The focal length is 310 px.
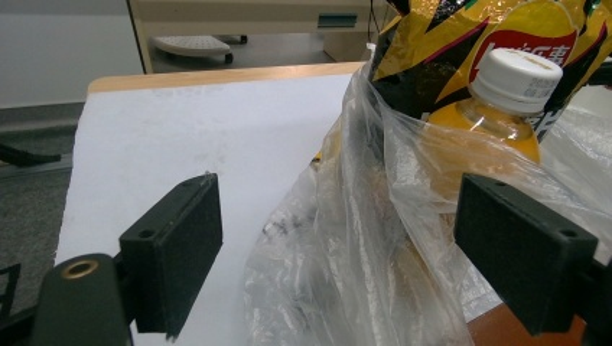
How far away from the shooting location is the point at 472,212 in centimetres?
8.6

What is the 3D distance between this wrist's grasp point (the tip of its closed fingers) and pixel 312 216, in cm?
14.8

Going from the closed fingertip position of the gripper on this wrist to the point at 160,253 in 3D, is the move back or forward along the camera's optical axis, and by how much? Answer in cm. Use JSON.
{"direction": "back", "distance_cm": 5.0}

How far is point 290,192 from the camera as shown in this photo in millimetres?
284

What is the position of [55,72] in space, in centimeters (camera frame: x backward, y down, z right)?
(-115.2, -37.2, -93.0)

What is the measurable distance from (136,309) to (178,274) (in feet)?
0.03

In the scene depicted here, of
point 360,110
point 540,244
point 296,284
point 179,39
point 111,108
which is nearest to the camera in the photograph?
point 540,244

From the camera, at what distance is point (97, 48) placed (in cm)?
116.4

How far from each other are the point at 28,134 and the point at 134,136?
1274 mm

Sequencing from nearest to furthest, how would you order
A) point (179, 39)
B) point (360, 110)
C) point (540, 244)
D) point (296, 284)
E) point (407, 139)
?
1. point (540, 244)
2. point (407, 139)
3. point (360, 110)
4. point (296, 284)
5. point (179, 39)

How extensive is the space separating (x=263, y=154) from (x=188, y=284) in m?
0.26

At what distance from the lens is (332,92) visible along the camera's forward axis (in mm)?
448

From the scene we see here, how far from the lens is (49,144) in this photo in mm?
1182

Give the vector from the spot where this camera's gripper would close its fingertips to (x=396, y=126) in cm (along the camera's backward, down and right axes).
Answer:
(-4.3, -3.1, 3.5)

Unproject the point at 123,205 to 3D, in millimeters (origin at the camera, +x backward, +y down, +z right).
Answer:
(-255, 27, -150)

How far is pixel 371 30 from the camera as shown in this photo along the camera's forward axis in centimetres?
160.8

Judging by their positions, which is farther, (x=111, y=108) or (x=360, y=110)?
(x=111, y=108)

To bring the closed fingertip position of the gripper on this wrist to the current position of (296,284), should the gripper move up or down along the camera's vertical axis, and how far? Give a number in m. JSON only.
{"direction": "down", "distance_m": 0.069}

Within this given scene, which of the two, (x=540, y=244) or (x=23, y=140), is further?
(x=23, y=140)

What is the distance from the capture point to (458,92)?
0.17m

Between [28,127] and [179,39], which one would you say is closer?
[28,127]

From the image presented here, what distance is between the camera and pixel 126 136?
12.66 inches

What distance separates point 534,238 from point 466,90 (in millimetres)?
125

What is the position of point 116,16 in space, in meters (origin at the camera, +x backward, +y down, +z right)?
(-1.130, -0.570, -0.692)

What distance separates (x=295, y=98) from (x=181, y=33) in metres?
1.11

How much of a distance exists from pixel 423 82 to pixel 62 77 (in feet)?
4.73

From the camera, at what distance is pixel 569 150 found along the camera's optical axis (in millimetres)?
240
